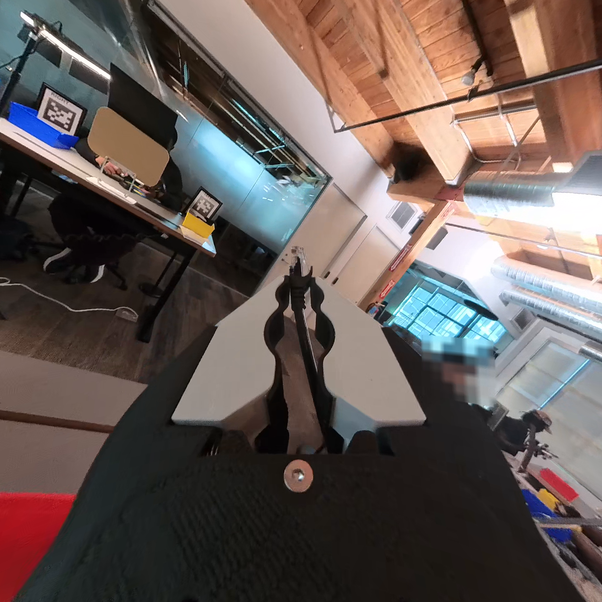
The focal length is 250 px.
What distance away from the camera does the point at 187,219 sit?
181.6cm

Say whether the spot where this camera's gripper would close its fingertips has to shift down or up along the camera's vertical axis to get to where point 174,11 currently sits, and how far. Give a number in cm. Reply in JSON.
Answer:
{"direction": "up", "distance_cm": 303.4}

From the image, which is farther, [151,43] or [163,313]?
[151,43]

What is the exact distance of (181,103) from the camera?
10.050 feet

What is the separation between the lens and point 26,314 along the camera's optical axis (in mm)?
1487

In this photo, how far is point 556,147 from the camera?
202.4 centimetres

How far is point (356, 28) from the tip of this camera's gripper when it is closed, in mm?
3172

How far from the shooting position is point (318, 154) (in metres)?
3.786

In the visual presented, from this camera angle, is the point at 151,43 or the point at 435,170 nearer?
the point at 151,43

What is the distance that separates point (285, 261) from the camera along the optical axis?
440.3 cm

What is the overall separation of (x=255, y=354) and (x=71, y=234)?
6.277ft

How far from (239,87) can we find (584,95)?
3.345m

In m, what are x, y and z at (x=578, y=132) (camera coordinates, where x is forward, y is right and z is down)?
(1.935, 2.125, -1.294)

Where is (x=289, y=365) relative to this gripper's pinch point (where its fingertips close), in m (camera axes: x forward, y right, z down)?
(3.008, -0.139, 0.820)

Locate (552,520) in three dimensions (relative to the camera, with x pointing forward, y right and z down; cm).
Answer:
(120.0, 119.4, 104.4)

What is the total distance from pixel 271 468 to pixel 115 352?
79.64 inches

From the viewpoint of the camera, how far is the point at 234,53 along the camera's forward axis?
296.4cm

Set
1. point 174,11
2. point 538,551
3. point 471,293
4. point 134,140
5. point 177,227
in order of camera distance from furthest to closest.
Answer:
point 471,293 > point 174,11 > point 177,227 > point 134,140 > point 538,551

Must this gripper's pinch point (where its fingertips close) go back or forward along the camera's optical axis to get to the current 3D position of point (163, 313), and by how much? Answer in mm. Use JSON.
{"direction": "forward", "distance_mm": 2241}

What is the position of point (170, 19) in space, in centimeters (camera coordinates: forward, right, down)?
(272.3, -140.8, -303.7)

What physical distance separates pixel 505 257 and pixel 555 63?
3.206 meters

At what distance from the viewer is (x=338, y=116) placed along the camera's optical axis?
3.588 meters

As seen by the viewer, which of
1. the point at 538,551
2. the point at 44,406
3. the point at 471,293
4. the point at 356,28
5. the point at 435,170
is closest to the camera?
the point at 538,551

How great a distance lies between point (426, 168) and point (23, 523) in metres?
4.897

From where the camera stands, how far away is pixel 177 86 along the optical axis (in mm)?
2990

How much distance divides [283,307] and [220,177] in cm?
396.7
